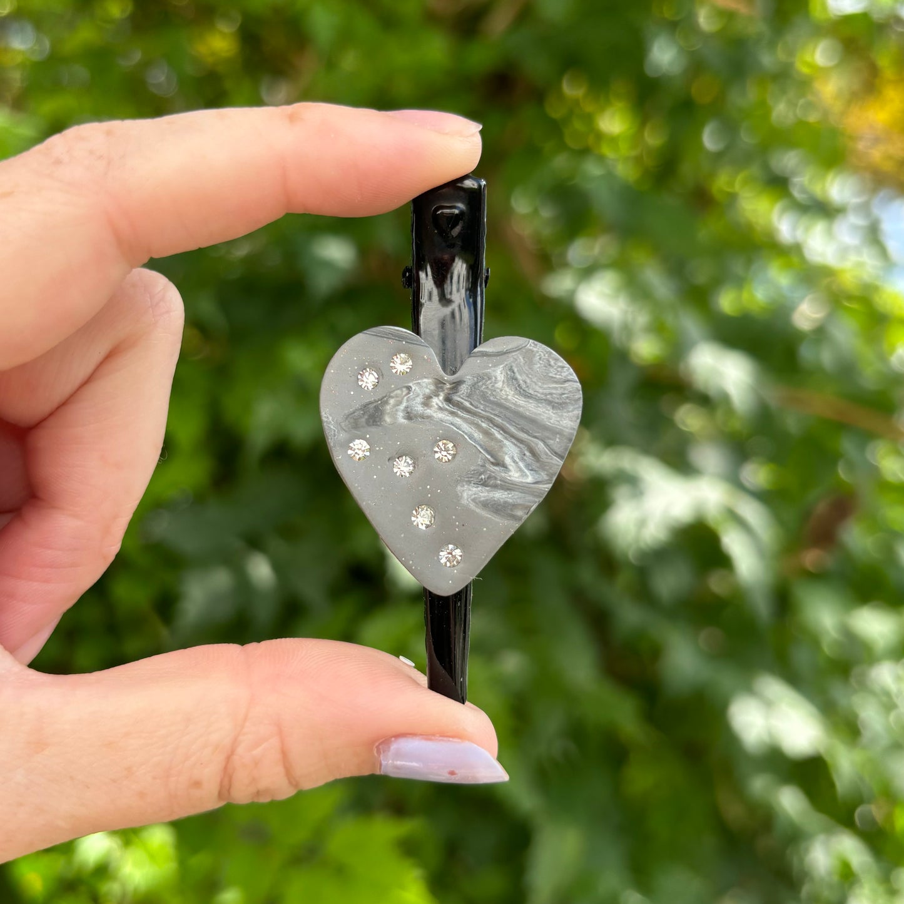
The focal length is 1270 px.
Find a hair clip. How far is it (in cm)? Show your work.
Location: (446, 421)
Edges: (450, 182), (450, 696)
Size in pixels = 696 - 182 = 514 px
Real size ~ 5.7 cm
Distance = focal length * real size / size in pixels = 1270 * 5.7 / 514 = 14.1 cm
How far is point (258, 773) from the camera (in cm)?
14.6
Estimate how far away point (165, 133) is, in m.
0.146
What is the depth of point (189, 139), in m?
0.146
